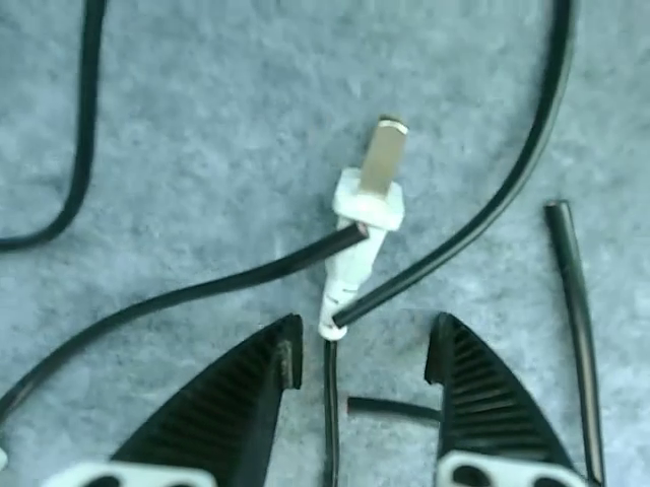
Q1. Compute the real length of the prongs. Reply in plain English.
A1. The estimated length of the prongs is 18 millimeters.

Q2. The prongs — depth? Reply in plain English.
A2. Relative to the camera, the prongs sits at a depth of 106 millimeters.

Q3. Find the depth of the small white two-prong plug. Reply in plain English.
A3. The depth of the small white two-prong plug is 107 millimeters.

